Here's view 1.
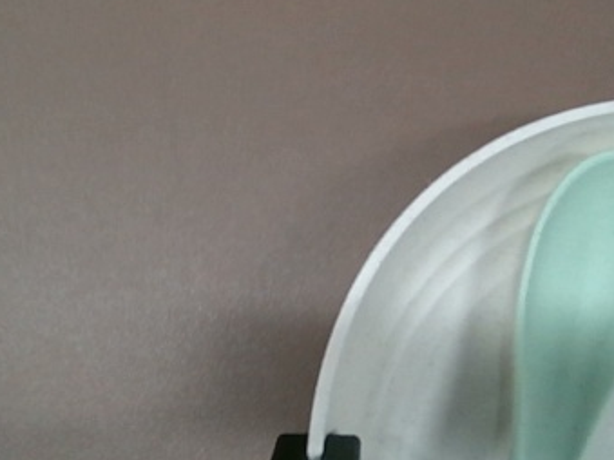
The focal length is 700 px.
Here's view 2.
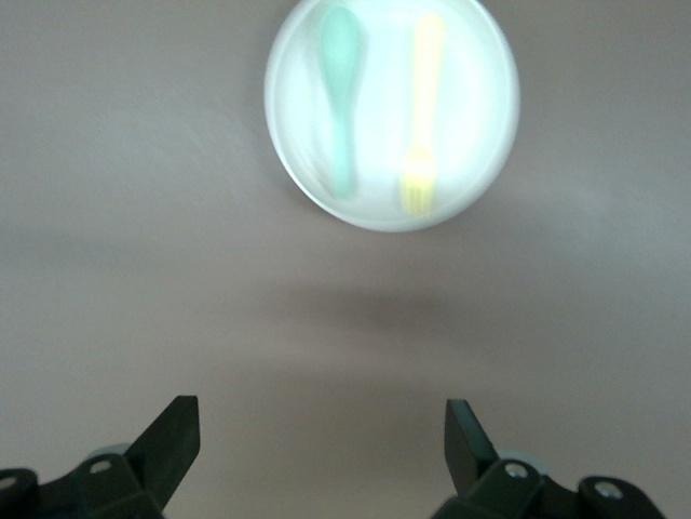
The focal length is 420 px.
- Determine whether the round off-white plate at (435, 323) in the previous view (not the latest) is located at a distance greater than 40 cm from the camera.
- nope
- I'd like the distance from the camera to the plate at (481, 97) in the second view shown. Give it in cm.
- 35.2 cm
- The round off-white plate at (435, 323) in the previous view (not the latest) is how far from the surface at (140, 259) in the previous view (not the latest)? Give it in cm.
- 8.2 cm
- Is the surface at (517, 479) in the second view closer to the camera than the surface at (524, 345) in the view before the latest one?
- yep
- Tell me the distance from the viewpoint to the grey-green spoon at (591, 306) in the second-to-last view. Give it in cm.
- 17.8 cm
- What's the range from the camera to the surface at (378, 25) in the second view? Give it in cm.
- 33.9 cm
